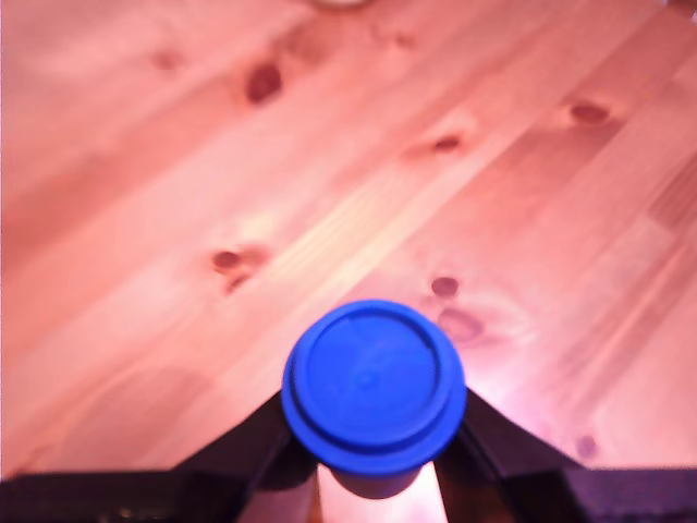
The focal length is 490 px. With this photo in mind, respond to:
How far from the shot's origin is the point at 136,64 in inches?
14.46

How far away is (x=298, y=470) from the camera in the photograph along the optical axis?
0.335 feet

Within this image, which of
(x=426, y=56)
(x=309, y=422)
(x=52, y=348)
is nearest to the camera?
(x=309, y=422)

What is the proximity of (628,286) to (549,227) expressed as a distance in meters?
0.06

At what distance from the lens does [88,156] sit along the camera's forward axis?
12.91 inches

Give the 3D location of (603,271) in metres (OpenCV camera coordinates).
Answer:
(0.155, 0.006, 0.301)

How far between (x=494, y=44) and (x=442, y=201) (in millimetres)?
159

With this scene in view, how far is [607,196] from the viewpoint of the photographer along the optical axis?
32.7cm

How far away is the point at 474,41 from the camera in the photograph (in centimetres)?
39.2

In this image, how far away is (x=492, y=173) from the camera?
0.33m

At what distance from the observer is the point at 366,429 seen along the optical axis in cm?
7.9

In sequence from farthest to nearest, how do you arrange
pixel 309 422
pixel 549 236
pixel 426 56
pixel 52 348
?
pixel 426 56, pixel 549 236, pixel 52 348, pixel 309 422

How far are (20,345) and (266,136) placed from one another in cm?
19.3

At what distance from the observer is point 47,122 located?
1.114ft

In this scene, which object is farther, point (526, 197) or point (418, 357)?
point (526, 197)

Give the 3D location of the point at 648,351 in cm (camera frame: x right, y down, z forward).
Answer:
(16.9, 5.0, 27.9)

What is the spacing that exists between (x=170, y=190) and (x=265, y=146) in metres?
0.07

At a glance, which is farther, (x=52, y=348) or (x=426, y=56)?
(x=426, y=56)

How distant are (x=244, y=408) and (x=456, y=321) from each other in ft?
0.41

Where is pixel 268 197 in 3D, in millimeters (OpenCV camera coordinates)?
(-51, -41, 318)

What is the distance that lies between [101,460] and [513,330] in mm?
226

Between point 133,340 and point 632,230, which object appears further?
point 632,230

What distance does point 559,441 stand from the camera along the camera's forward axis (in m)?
0.26
